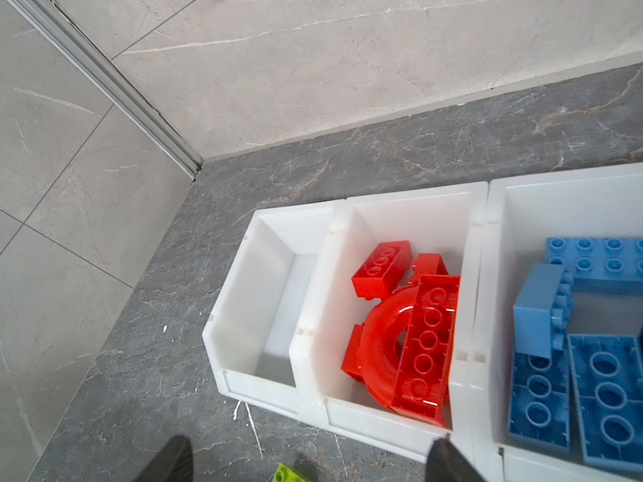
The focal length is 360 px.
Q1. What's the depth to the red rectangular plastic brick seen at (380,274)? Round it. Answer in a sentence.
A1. By my estimate, the red rectangular plastic brick seen at (380,274) is 30 cm from the camera.

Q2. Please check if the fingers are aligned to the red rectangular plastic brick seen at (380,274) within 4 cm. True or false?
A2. false

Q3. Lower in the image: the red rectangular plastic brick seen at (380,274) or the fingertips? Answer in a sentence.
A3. In the image, the fingertips appear lower than the red rectangular plastic brick seen at (380,274).

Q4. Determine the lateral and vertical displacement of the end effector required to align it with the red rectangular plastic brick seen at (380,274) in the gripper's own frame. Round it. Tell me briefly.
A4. Go 6 cm to the right and 7 cm down.

